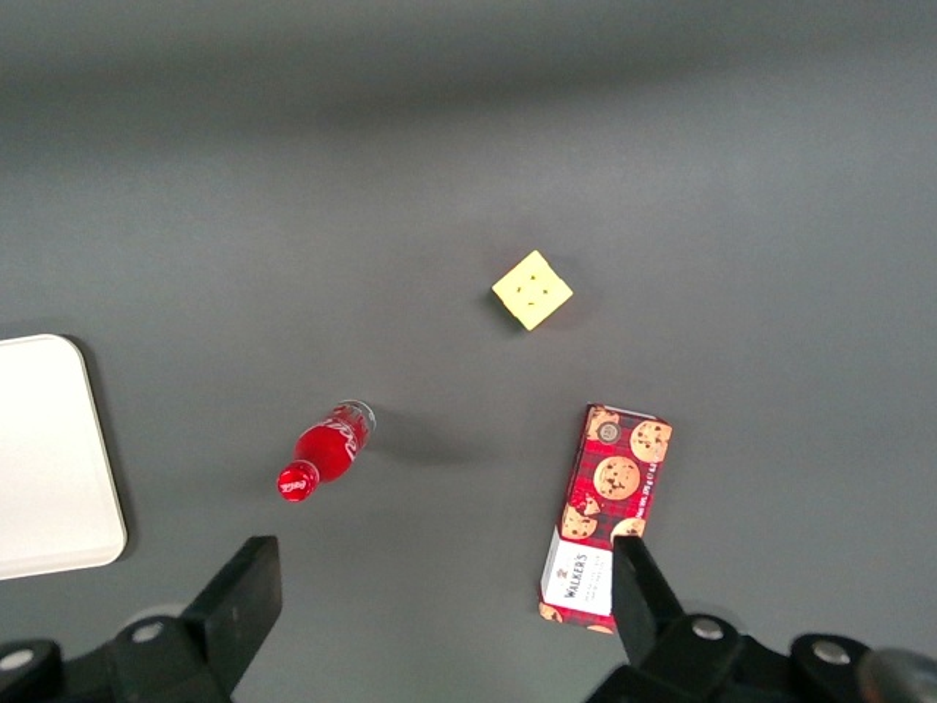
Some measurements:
What planar move lines the claw up with the puzzle cube, no forward motion? Reply in plain English.
=> In the plane at right angles to the fingers, the tool must move to align with the puzzle cube by 6.2 cm right and 6.0 cm up.
Lateral offset, tool tip to the bottle? Reply in plain English.
=> The off-center distance of the bottle from the gripper centerline is 12.0 cm left.
Would the gripper have to move left or right to meet the cap? Reply in plain English.
=> Relative to the gripper, the cap is on the left.
How far into the scene is the bottle, counting from the camera? Reply in plain English.
=> By my estimate, the bottle is 49.6 cm from the camera.
